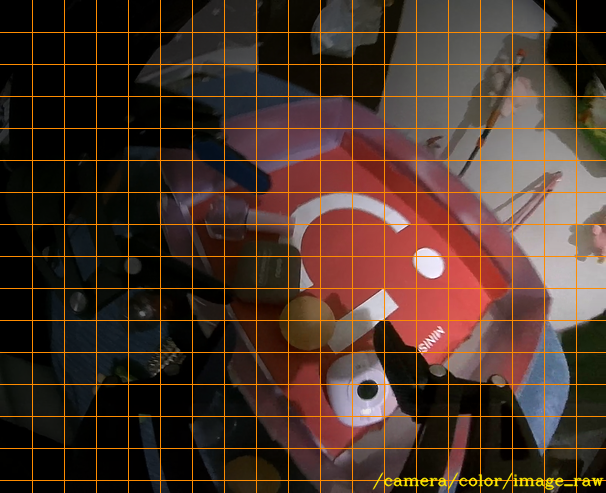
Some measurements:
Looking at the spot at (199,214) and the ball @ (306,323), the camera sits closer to the ball @ (306,323).
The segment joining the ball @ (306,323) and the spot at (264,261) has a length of 5 centimetres.
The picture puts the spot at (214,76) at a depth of 54 centimetres.
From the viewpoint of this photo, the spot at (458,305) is 17 centimetres away.
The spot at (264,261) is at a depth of 17 centimetres.
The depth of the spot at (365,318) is 17 centimetres.
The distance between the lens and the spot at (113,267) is 7 centimetres.
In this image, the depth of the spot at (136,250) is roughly 7 centimetres.
